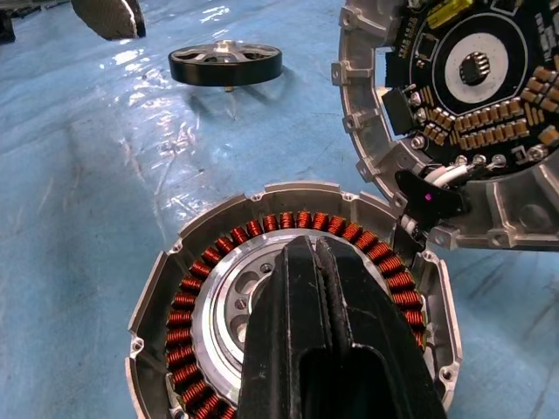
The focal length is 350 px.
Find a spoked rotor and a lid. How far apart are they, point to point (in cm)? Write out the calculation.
Spoked rotor: pixel (225, 63), depth: about 23.1 cm
Lid: pixel (463, 113), depth: about 8.8 cm
Difference in the image plane: about 11.0 cm
Depth difference = 23.1 - 8.8 = 14.3 cm
Total distance = sqrt(difference in the image plane^2 + depth difference^2) = sqrt(11.0^2 + 14.3^2) = 18.0 cm
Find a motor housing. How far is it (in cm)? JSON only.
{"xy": [196, 287], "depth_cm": 11.6}
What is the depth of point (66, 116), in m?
0.287
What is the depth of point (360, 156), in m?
0.118
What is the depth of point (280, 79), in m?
0.261
